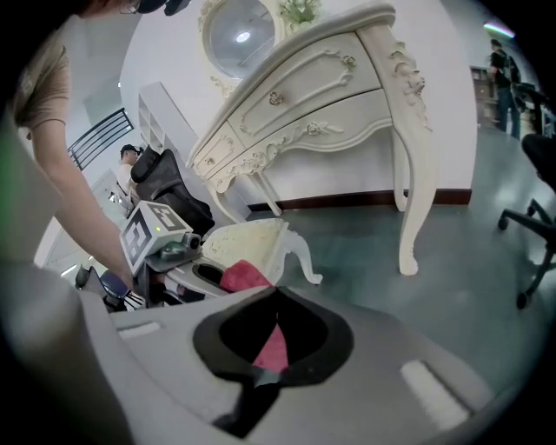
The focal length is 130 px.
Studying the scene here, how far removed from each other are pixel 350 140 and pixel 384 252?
55.5cm

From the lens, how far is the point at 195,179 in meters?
1.142

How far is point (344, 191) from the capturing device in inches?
31.62

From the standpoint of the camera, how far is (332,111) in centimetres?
20.2

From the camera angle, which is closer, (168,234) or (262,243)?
(168,234)

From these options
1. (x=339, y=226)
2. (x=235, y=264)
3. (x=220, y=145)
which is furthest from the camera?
(x=339, y=226)

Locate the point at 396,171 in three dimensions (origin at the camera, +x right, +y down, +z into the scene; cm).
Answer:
(54.1, -23.3, 46.8)

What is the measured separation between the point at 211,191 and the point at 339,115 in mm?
768

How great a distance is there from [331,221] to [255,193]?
31.71 inches

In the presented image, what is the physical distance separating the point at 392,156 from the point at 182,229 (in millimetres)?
809

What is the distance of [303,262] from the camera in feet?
1.521

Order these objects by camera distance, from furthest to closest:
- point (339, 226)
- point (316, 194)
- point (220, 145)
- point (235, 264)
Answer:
1. point (316, 194)
2. point (339, 226)
3. point (220, 145)
4. point (235, 264)

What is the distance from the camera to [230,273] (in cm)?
16.0

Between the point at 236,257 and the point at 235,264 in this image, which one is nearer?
the point at 235,264

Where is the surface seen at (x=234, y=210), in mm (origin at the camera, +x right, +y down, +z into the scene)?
(-303, -74, 857)

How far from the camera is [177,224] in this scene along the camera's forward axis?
0.519 feet

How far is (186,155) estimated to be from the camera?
1044mm

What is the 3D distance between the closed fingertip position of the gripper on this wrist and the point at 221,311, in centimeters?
5.5

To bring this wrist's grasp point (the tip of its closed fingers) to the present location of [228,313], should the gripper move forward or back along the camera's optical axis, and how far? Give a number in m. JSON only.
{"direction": "back", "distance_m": 0.049}

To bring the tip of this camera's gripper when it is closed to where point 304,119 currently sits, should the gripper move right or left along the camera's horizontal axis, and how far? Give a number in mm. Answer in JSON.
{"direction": "right", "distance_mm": 61}

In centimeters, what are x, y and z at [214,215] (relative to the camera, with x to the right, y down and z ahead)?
(-69.4, -7.0, 129.9)

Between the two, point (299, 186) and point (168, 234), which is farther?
point (299, 186)

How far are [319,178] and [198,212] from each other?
811 millimetres

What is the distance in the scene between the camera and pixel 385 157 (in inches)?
20.68

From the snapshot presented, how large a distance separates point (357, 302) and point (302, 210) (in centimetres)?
77.0

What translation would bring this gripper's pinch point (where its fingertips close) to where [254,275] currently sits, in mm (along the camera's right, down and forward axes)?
(-28, 19, 63)

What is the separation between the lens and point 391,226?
0.578 metres
